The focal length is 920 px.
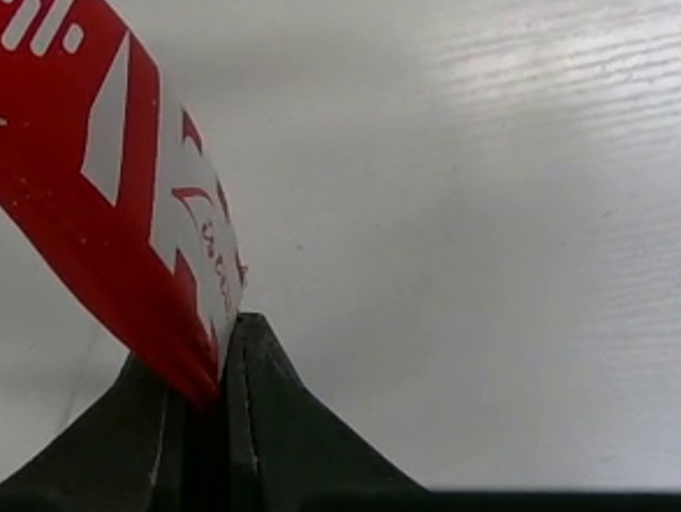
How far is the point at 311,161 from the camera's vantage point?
35.5 centimetres

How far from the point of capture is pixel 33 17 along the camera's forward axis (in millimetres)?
85

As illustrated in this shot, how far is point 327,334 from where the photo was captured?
0.364 meters

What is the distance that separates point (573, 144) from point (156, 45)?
0.166 meters

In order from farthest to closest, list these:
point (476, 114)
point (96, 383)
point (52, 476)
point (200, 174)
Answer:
point (96, 383) > point (476, 114) > point (200, 174) > point (52, 476)

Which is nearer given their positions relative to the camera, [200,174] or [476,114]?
[200,174]

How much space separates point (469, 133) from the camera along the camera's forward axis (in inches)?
13.45

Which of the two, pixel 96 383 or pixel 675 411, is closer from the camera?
pixel 675 411

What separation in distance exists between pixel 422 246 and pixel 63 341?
0.161 meters

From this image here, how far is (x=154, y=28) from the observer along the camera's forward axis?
0.361 m

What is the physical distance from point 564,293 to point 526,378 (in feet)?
0.114

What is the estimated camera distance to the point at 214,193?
115mm

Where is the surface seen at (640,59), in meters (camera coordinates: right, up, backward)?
(0.103, 0.069, -0.327)

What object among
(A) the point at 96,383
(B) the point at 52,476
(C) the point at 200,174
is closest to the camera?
(B) the point at 52,476

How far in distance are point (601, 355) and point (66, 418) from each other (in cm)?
22.2

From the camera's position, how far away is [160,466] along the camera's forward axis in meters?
0.083

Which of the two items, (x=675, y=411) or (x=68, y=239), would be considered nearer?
(x=68, y=239)

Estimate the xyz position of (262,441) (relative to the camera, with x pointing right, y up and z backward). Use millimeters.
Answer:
(-8, -18, -89)

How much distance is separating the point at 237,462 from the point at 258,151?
11.08 inches

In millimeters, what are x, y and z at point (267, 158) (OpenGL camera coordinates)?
(-29, 39, -358)

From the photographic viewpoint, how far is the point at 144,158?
97 mm

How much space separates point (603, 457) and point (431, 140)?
0.131 m

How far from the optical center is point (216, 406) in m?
0.102
